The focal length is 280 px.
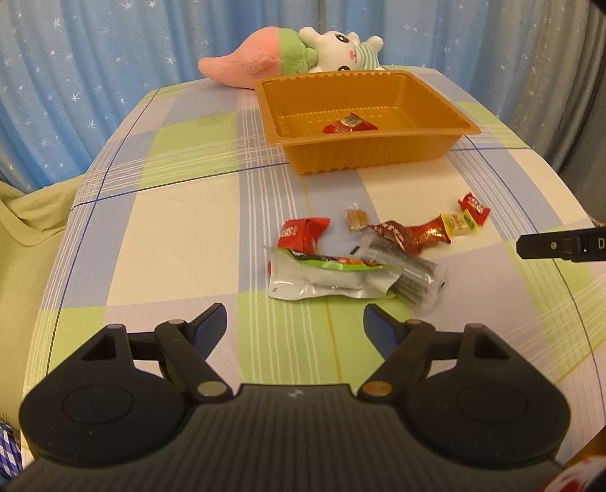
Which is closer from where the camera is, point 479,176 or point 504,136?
point 479,176

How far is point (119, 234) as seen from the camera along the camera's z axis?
30.3 centimetres

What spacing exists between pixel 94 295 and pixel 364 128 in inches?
15.61

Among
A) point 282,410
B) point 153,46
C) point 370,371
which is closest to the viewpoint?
point 282,410

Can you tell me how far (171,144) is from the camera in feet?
1.357

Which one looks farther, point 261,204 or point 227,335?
point 261,204

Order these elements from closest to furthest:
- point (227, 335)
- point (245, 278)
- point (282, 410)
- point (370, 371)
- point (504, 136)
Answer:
point (282, 410), point (370, 371), point (227, 335), point (245, 278), point (504, 136)

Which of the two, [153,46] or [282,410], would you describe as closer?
[282,410]

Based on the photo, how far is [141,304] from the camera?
0.244m

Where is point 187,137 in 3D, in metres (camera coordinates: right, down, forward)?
(-0.179, -0.171, 0.422)

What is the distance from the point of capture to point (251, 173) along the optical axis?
0.352 m

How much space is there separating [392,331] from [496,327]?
0.625ft

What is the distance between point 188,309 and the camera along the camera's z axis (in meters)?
0.241

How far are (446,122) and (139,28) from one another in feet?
2.470

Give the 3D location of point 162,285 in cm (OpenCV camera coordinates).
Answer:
(-13.3, 4.5, 25.7)

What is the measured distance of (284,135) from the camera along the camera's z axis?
0.395m

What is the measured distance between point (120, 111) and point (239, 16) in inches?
18.01

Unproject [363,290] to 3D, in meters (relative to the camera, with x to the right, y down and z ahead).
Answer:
(0.054, 0.040, 0.222)

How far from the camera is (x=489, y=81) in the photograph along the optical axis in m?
0.684

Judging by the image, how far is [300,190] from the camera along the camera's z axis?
327 millimetres

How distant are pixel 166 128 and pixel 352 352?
1.556ft

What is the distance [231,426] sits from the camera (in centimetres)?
4.8

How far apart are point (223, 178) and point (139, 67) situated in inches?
22.98
